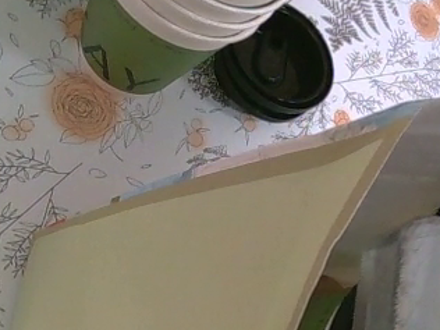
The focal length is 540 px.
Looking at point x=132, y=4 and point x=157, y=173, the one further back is point x=157, y=173.
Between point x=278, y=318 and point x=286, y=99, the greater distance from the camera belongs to point x=286, y=99.
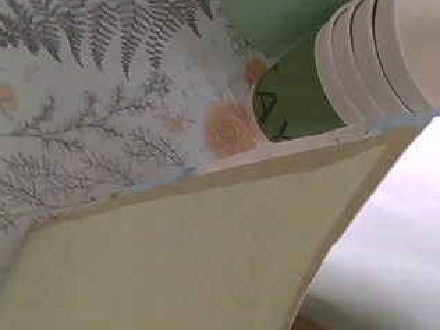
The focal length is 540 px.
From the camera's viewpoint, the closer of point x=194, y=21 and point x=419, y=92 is point x=419, y=92.
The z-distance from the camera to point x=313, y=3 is 357mm.
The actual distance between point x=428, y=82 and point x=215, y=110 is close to 147mm.
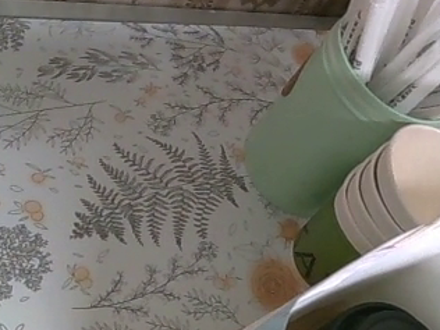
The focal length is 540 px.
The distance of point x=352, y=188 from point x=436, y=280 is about 79mm.
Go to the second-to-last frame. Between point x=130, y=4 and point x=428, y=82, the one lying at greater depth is point x=130, y=4.
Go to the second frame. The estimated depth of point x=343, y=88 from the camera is 309mm.
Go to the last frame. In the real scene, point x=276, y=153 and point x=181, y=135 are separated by 86mm, point to point.
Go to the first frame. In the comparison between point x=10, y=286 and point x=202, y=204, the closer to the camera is point x=202, y=204.
